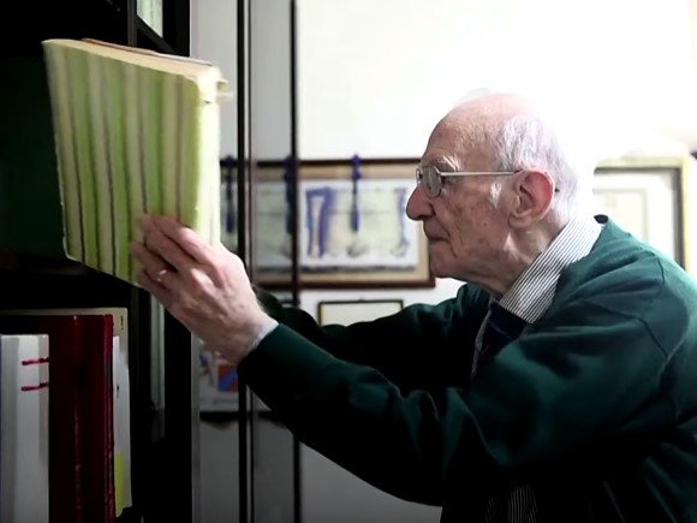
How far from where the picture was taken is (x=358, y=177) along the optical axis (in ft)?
7.06

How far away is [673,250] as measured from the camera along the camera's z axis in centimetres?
209

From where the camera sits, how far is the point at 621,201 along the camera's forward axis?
209cm

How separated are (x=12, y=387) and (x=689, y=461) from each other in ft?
2.90

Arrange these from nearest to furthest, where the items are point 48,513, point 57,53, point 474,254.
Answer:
point 57,53 < point 48,513 < point 474,254

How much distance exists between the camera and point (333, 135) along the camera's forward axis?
217 cm

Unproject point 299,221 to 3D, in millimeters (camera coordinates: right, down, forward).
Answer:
(-130, -106, 2155)

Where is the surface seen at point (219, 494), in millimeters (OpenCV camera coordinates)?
(-337, 608, 2104)

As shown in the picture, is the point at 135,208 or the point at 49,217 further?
the point at 49,217

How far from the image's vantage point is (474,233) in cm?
122

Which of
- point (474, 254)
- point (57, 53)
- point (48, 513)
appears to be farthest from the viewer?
point (474, 254)

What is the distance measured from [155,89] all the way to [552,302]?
0.65 m

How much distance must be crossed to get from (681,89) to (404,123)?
715 millimetres

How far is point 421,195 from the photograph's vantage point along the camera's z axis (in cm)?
126

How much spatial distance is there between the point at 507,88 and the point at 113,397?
4.65 feet

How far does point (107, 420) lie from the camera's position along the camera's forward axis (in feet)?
3.51

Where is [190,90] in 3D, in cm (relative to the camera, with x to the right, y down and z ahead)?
(-16, -17, 82)

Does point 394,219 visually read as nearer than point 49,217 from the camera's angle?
No

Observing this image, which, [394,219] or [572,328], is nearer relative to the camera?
[572,328]

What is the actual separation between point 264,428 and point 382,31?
108 centimetres

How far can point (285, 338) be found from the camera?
1005 millimetres

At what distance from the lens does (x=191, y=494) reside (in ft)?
4.88

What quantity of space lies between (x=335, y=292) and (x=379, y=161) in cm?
37
